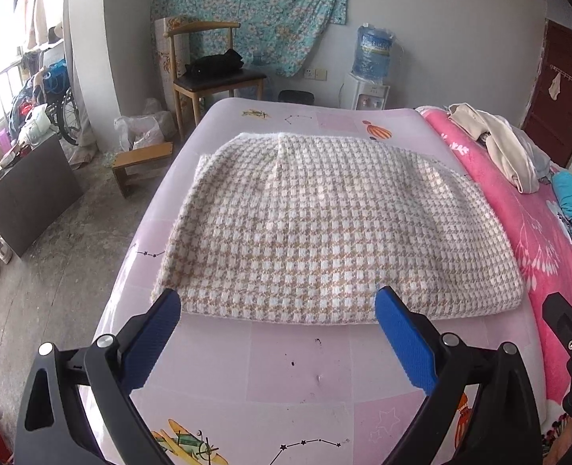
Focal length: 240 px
The spot at pixel 141,189 — depth in centimetres? Round it.
Answer:
100 cm from the camera.
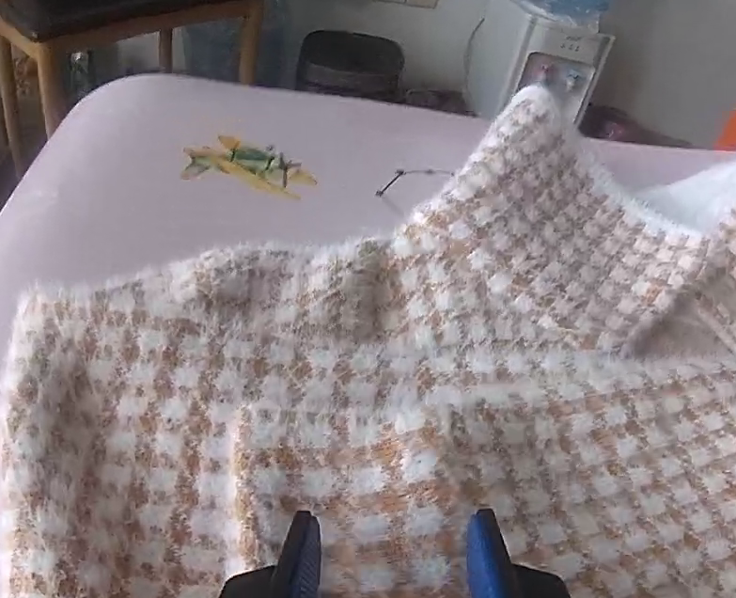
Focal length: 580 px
The spot at pixel 133,172 — depth in centimetres? Round it.
Answer:
27 cm from the camera.
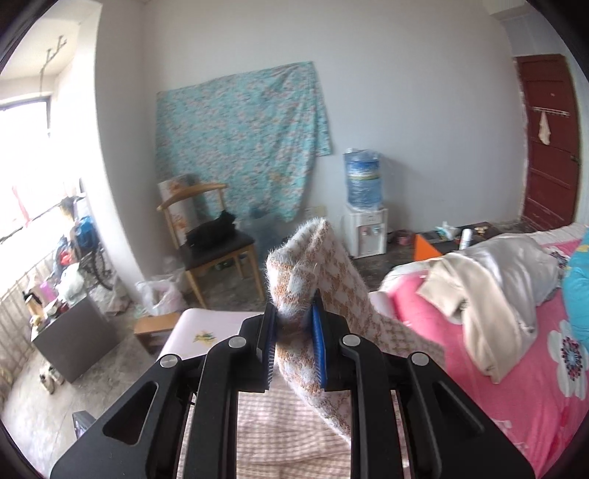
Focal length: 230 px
The spot at pixel 241,360 — depth in centimetres? Round it.
Answer:
7 cm from the camera.
